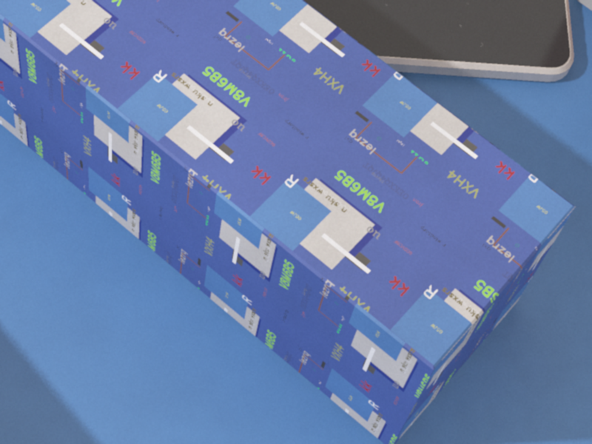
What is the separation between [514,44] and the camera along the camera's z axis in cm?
53.9

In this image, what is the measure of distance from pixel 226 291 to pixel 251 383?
32 mm

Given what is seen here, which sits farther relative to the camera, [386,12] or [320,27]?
[386,12]

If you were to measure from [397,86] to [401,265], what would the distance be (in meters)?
0.062

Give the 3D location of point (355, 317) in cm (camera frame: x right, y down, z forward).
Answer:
(1.7, 2.8, 41.6)

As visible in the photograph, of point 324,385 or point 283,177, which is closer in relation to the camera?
point 283,177

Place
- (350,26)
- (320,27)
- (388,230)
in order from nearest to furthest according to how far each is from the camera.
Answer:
(388,230)
(320,27)
(350,26)

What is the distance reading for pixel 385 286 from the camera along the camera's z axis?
41.4 cm

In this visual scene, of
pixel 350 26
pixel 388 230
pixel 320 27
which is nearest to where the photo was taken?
pixel 388 230

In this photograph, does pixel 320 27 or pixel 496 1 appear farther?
pixel 496 1

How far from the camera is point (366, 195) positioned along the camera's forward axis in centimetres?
42.8

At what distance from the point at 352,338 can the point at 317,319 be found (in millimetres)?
14

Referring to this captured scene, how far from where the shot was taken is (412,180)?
0.432 meters

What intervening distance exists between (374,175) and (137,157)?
0.245 feet

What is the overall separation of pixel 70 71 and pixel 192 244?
0.069 metres

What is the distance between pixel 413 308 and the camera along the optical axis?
41.2 cm

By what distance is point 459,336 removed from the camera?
0.410 meters

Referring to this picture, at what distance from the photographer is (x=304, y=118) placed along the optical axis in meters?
0.438

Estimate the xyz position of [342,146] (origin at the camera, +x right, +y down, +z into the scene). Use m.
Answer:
(0.014, -0.023, 0.435)

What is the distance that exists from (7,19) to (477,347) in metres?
0.190

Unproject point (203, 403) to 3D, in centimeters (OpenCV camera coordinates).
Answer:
(-3.0, 6.0, 46.8)

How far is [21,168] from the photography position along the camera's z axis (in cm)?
50.1

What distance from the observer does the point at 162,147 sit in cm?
42.8
